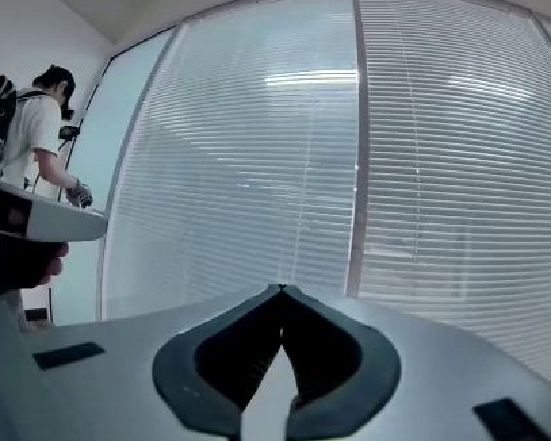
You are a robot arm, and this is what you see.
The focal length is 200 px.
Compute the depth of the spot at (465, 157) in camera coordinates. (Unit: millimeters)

The camera is 429 millimeters from the spot at (465, 157).

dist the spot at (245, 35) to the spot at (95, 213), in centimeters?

Somewhere around 102.3 centimeters.

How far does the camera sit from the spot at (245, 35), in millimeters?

It's about 714 millimeters away.

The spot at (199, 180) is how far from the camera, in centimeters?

Roughly 68.8 centimeters from the viewpoint.

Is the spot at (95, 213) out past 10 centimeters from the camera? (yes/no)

yes

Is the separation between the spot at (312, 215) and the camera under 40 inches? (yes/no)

yes

